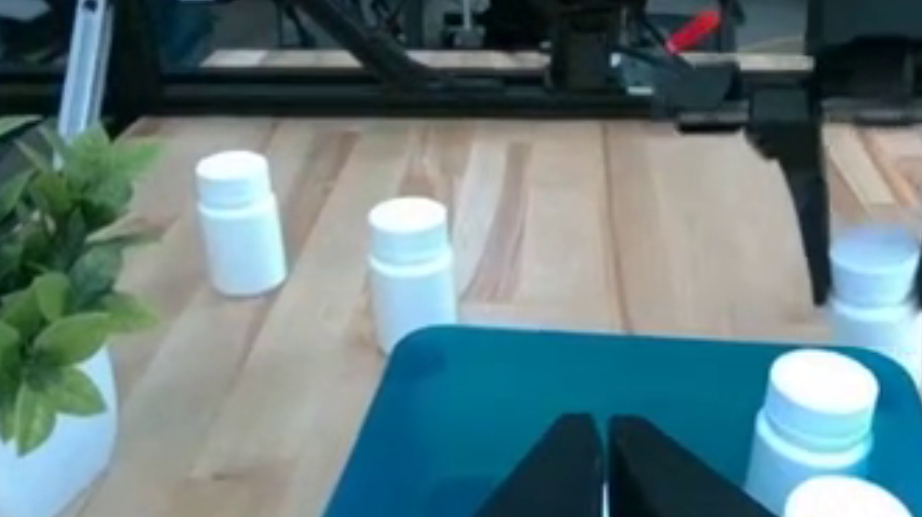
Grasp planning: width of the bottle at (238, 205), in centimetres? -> The width across the bottle at (238, 205) works out to 4.0 cm.
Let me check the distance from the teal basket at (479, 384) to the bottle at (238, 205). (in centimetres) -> Straight-line distance, the teal basket at (479, 384) to the bottle at (238, 205): 19.6 cm.
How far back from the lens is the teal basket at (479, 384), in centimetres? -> The teal basket at (479, 384) has a depth from the camera of 34.8 cm.
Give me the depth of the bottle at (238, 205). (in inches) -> The bottle at (238, 205) is at a depth of 18.5 in.
